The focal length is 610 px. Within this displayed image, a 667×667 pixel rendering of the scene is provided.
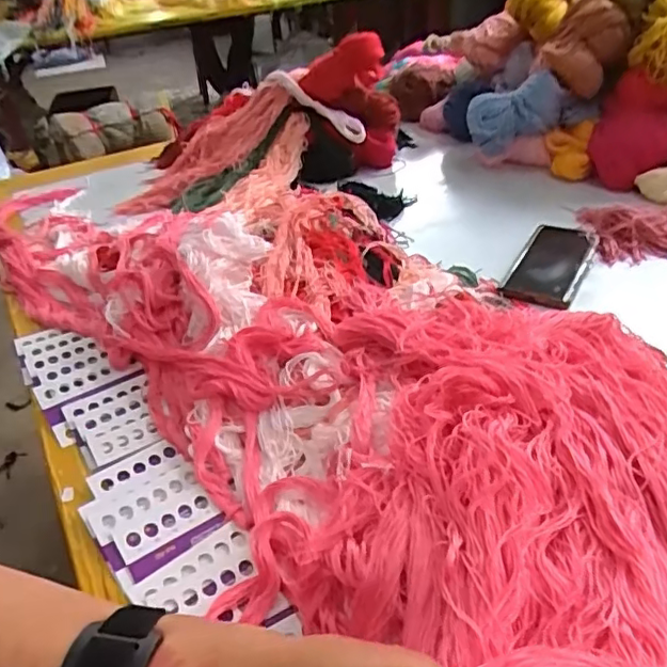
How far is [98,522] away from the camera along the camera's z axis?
0.443 meters

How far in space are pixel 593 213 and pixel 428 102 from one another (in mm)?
502

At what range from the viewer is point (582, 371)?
43.7 cm

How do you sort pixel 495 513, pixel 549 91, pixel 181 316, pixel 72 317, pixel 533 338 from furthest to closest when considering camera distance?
pixel 549 91
pixel 72 317
pixel 181 316
pixel 533 338
pixel 495 513

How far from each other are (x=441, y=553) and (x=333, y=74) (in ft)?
2.602

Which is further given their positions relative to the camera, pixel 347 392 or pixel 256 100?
pixel 256 100

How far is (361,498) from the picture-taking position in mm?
379

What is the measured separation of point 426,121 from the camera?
43.30 inches

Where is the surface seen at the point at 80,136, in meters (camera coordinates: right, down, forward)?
(-0.797, -0.621, 1.919)

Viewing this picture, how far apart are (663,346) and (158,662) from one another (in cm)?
51.9

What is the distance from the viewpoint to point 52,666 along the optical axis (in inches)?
9.82

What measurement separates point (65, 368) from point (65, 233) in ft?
1.070

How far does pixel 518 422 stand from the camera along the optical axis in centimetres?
39.6

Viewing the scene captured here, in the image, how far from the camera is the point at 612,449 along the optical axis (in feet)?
1.242

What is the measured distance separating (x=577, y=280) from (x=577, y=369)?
0.260 m

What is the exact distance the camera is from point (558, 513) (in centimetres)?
35.1

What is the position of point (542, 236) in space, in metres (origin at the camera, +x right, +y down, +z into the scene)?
(0.254, -0.118, 0.748)

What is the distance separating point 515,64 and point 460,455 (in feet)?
2.705

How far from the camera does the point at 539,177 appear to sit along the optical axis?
91.5 cm

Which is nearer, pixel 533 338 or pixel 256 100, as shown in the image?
pixel 533 338

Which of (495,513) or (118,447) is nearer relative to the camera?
(495,513)

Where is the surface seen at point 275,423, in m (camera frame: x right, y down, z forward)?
(-0.046, 0.072, 0.483)

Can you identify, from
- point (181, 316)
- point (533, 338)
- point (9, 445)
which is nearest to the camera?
point (533, 338)
